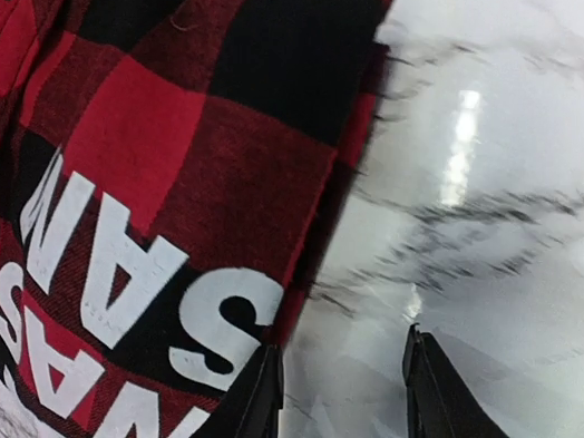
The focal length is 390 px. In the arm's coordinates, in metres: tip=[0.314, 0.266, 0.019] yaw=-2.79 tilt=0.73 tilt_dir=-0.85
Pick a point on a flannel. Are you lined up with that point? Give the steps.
Flannel: at (179, 93)
Where the gripper would land if it went straight down: (345, 353)
Offset right in the picture ≈ -0.028 m
Offset up in the picture ≈ 0.068 m
Picture right, in the arm's axes = (cos(yaw), sin(yaw)) = (cos(-2.79), sin(-2.79)) = (-0.939, -0.344)
Picture up, in the arm's axes = (-sin(yaw), cos(yaw)) = (0.344, -0.939)
Move = offset right * picture right + offset up * picture up = -0.028 * (-0.939, -0.344) + 0.068 * (0.344, -0.939) = (0.050, -0.054) m
Goal = tip + move = (0.314, 0.266) + (0.050, -0.054) = (0.364, 0.212) m
Length of the move = sqrt(0.050^2 + (-0.054)^2) = 0.074 m
Lined up (within 0.02 m)? 0.074 >= 0.02, so no
